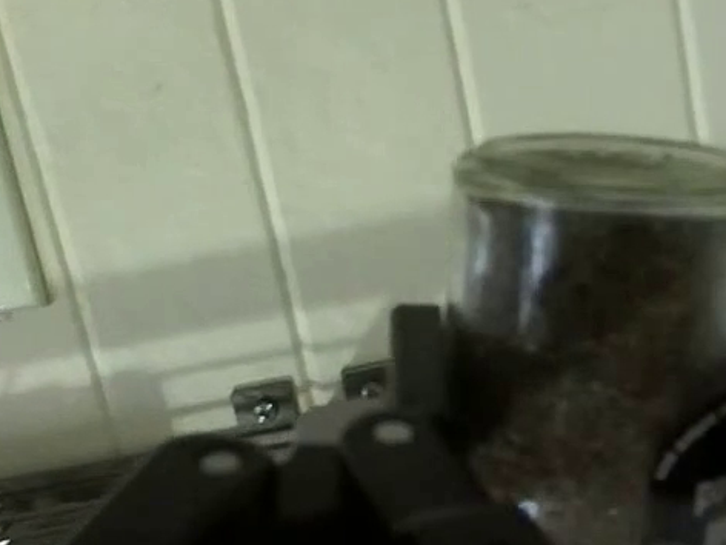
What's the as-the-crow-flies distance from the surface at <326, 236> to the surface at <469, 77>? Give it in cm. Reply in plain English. I get 8 cm.
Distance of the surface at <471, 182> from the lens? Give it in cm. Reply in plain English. 15 cm, roughly.
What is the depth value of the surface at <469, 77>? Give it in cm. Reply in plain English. Estimated at 42 cm.
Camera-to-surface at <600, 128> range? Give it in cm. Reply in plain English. I'd say 42 cm.
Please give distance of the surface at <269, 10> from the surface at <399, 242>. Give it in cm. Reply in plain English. roughly 10 cm
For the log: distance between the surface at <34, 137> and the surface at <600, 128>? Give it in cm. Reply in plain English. It's about 21 cm.
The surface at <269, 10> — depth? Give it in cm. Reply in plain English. 42 cm.
